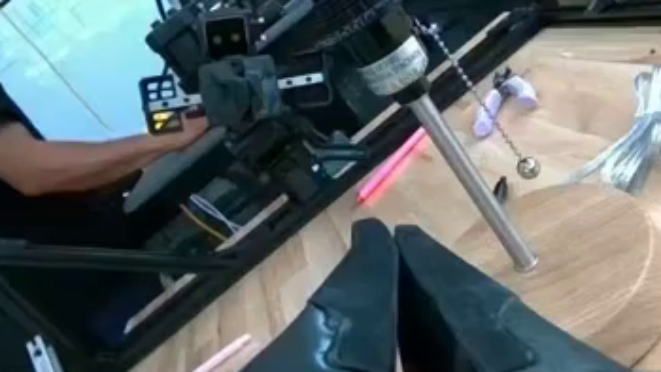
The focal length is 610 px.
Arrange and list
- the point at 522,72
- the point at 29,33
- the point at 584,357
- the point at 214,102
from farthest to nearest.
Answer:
1. the point at 29,33
2. the point at 522,72
3. the point at 214,102
4. the point at 584,357

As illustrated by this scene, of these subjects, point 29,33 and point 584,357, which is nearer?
point 584,357

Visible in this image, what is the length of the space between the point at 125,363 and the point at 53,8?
5.925 feet

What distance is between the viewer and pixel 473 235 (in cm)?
38.2

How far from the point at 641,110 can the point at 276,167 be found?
1.352 ft

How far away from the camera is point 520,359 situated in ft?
0.204

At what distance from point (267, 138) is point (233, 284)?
170mm

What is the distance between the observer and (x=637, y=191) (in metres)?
0.368

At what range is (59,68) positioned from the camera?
217.0cm

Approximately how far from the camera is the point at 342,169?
2.399ft

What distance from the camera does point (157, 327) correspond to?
0.708 m

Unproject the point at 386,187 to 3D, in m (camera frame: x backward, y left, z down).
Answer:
(-0.639, -0.058, 0.001)

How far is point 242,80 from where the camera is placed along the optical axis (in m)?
0.523

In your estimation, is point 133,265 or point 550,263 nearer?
point 550,263

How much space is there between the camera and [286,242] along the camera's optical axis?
0.697 m

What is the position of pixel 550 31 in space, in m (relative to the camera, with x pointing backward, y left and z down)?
(-0.652, -0.238, -0.168)

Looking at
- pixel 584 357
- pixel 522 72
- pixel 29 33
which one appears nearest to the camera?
pixel 584 357

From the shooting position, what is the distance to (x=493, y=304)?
0.075 m

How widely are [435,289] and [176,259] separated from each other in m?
0.665

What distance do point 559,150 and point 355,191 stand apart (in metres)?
0.278

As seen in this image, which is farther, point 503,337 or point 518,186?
point 518,186

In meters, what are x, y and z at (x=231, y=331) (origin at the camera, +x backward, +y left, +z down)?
(-0.603, 0.095, 0.139)

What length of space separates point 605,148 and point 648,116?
0.035 meters
